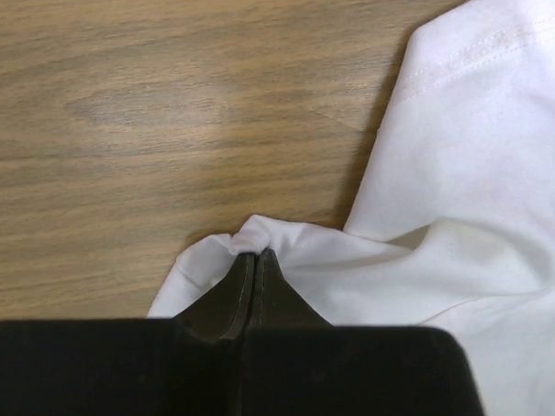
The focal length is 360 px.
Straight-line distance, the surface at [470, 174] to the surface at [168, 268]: 130 mm.
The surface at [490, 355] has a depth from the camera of 172 mm.
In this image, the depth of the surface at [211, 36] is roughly 126 mm.
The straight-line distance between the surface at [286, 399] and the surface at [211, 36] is 126 mm.
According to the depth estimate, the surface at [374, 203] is 144 mm from the camera.
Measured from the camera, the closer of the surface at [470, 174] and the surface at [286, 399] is the surface at [286, 399].
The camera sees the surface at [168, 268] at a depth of 154 mm.
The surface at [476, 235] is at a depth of 149 mm.
